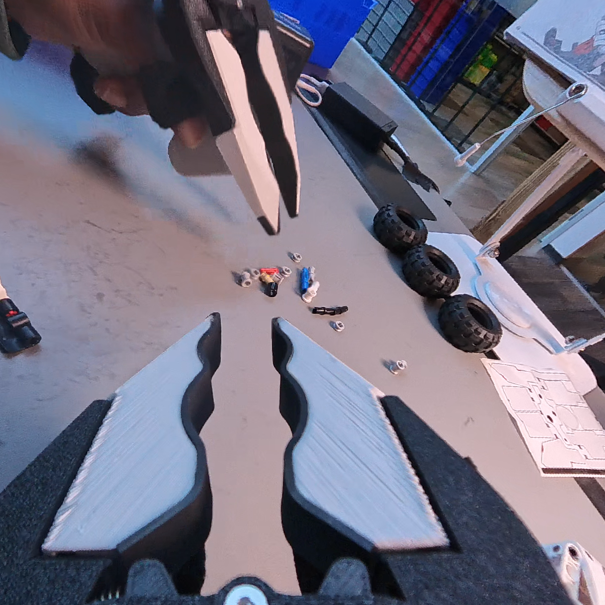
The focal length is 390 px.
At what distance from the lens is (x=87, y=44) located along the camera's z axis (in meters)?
0.219

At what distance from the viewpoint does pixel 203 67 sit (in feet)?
0.627

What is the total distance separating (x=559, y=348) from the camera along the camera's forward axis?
0.454 m

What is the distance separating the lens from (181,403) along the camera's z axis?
3.41 inches

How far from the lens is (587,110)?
1.170 feet

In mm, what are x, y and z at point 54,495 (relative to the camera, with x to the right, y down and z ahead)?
(-46, 35, 60)

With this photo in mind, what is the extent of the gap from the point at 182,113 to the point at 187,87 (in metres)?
0.012

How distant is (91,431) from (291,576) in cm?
12.7

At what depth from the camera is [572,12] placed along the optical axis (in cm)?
39.4

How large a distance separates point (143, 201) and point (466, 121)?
504.1cm

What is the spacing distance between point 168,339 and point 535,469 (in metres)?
0.287

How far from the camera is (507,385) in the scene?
356 millimetres

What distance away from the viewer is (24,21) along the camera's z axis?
0.707 feet

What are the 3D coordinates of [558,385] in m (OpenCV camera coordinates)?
(0.238, 0.085, 0.399)

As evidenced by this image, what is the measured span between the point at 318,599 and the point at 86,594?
1.32 inches

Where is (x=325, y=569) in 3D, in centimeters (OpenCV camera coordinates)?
(0.4, 5.2, 6.9)

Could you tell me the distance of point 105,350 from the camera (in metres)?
0.176
